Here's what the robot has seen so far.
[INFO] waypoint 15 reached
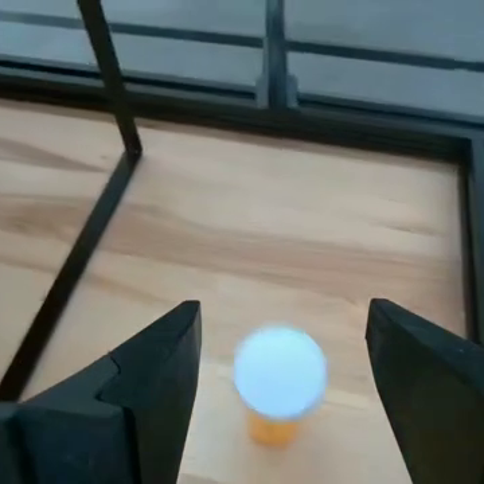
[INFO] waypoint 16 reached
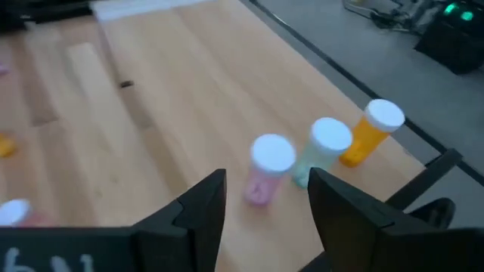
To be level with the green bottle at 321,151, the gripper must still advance 0.049 m.
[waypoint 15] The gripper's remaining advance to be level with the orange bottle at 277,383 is 0.006 m.
